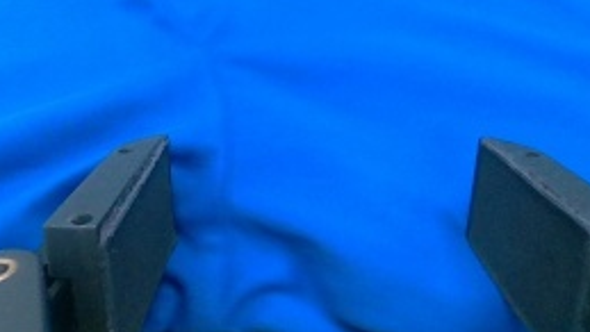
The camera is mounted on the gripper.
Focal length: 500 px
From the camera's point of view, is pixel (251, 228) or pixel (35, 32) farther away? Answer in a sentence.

Pixel (35, 32) is farther.

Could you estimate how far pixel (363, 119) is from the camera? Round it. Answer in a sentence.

The camera is 12 cm from pixel (363, 119).

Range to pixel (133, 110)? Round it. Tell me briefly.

12 cm.

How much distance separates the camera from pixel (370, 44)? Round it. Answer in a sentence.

It's roughly 13 cm from the lens.

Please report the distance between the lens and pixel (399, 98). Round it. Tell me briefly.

13 cm.

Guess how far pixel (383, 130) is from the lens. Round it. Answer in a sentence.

The camera is 12 cm from pixel (383, 130).

